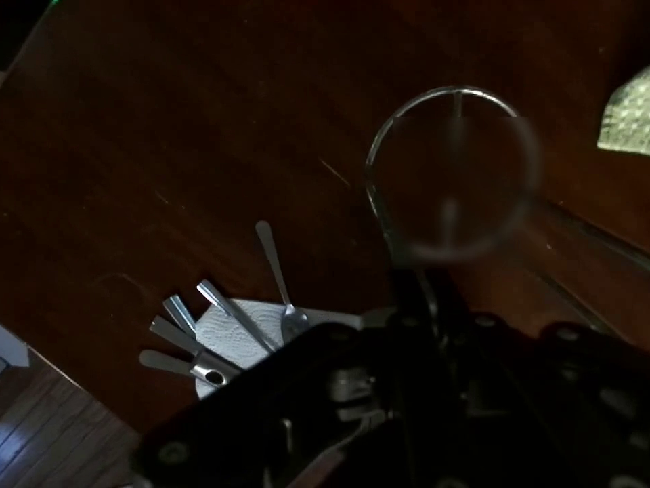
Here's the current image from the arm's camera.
[request] Estimate, in the real 3D scene, the distance from point column 5, row 283 to point column 198, row 251.
[reply] Somewhere around 0.208 m.
[request] How far back from the lens is point column 196, row 115?
[reply] Approximately 0.438 m.
[request] I'd like the distance from the camera to point column 32, row 78.
[reply] Estimated at 0.446 m.
[request] How far is point column 32, row 78 away from point column 588, row 36?
[reply] About 0.469 m, straight-line.
[request] For point column 189, row 206 and point column 47, row 417, whose distance to the camera is larger?
[reply] Point column 47, row 417 is further away.
